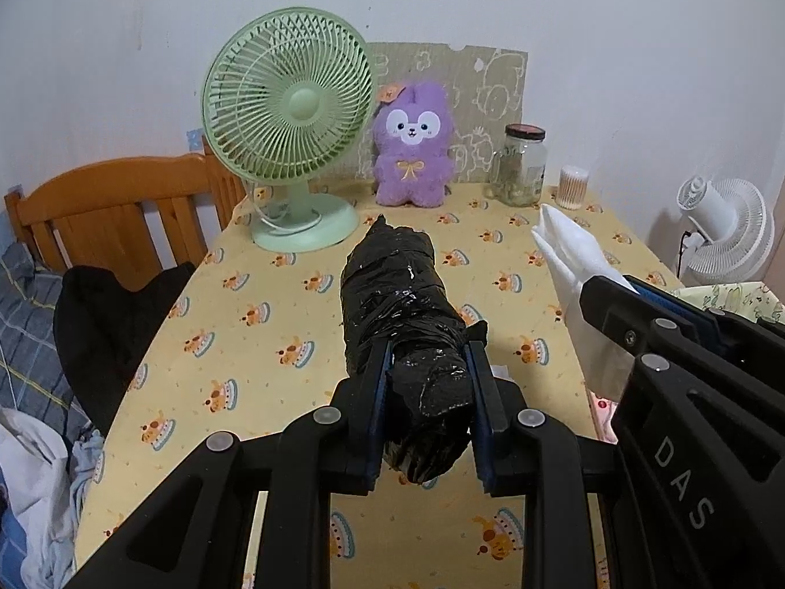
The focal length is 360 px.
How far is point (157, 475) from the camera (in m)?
0.186
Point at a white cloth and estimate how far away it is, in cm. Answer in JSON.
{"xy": [572, 253], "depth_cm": 14.9}
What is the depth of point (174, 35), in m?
0.460
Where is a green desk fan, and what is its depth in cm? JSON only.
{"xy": [287, 97], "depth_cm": 33.1}
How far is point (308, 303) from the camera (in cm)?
38.9
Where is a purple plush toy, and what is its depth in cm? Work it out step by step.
Pixel: (412, 128)
Edges: (376, 145), (449, 144)
Apparent span = sqrt((449 - 376)^2 + (145 - 144)^2) = 73 px
True span: about 12.4 cm
Distance = focal length * true span / apparent span = 360 * 12.4 / 73 = 61.2 cm
